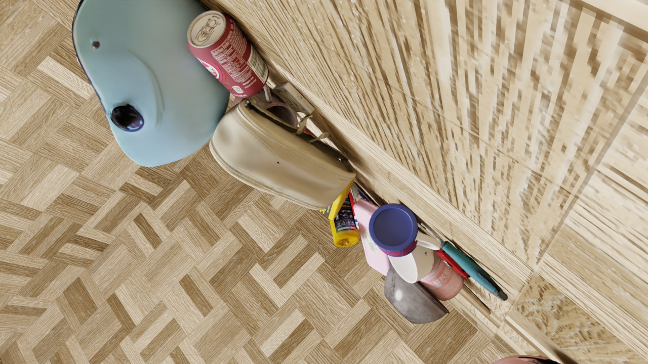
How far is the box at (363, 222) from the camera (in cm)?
97.7
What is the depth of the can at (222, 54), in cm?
59.0
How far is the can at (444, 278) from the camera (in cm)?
87.7
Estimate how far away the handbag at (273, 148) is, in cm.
70.6
